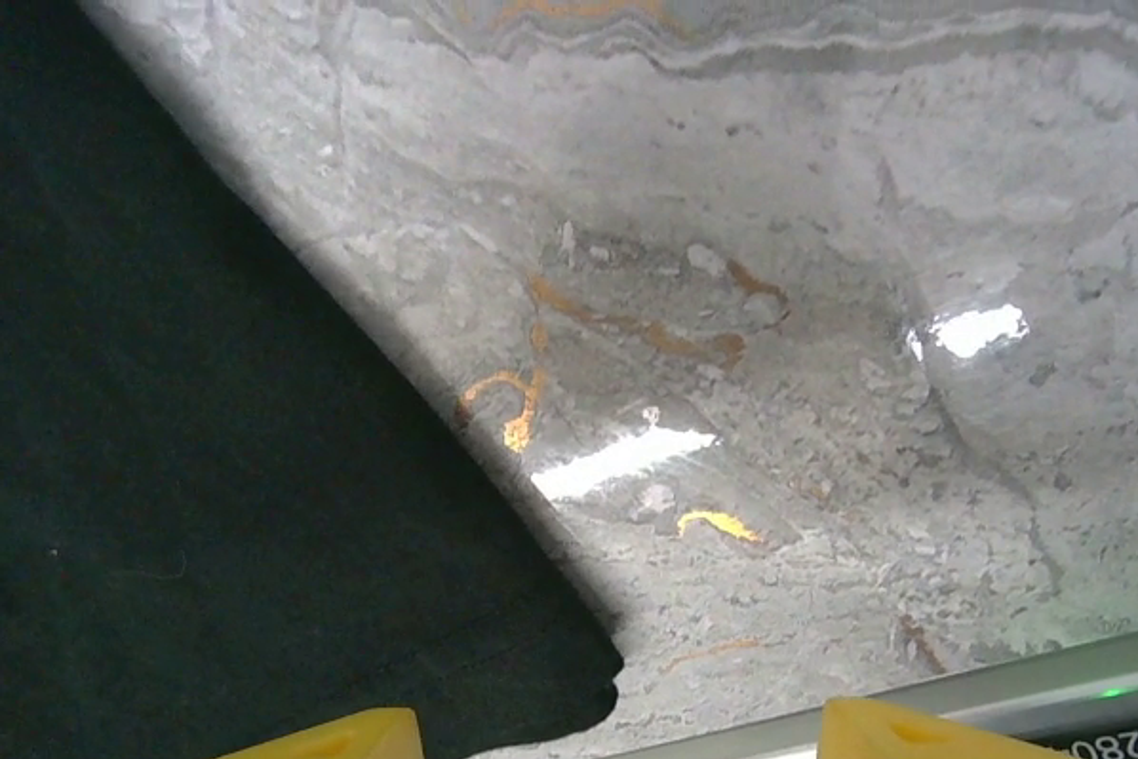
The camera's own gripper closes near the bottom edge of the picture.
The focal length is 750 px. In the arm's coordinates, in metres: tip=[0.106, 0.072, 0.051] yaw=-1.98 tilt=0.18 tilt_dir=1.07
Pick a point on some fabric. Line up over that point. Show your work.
Fabric: pixel (255, 546)
Spot straight below the gripper: (661, 554)
Error right in the image ≈ -0.078 m
Error up in the image ≈ -0.002 m
Image right, in the arm's axes = (cos(yaw), sin(yaw)) = (cos(-1.98), sin(-1.98)) = (-0.398, -0.917)
Image up, in the arm's axes = (-sin(yaw), cos(yaw)) = (0.917, -0.398)
Move = error right × image right + error up × image up = -0.078 × (-0.398, -0.917) + (-0.002) × (0.917, -0.398) = (0.029, 0.072) m
Target = tip + move = (0.106, 0.072) + (0.029, 0.072) = (0.135, 0.144) m
Distance to move = √(0.029² + 0.072²) = 0.078 m
Lined up to begin with (within 0.02 m)? 0.078 ≥ 0.02, so no
